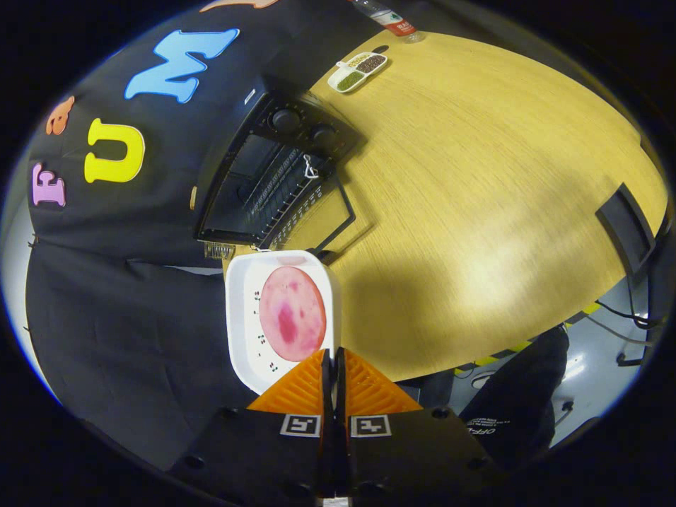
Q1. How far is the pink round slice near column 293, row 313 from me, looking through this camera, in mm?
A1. ~170 mm

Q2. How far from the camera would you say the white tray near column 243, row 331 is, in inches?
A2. ~8.4 in

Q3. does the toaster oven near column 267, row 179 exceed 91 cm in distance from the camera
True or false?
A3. False

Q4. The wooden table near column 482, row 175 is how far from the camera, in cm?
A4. ~19.0 cm

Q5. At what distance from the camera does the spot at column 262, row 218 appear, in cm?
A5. ~43.3 cm

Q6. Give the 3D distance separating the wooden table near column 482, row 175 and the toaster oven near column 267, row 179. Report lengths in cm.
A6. ~37.9 cm

